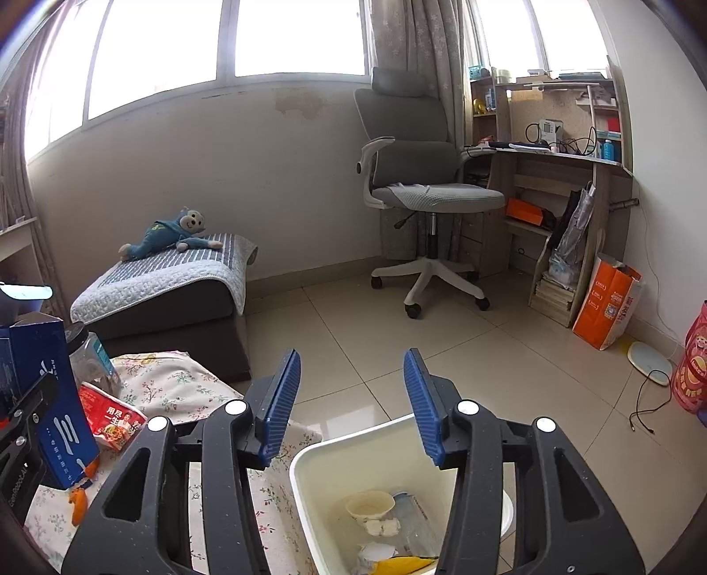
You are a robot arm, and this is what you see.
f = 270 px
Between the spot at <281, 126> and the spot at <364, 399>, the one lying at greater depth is the spot at <281, 126>.
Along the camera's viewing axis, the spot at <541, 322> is 95.6 cm out.
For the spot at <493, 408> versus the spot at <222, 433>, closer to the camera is the spot at <222, 433>.
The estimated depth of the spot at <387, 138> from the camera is 84.9 cm.
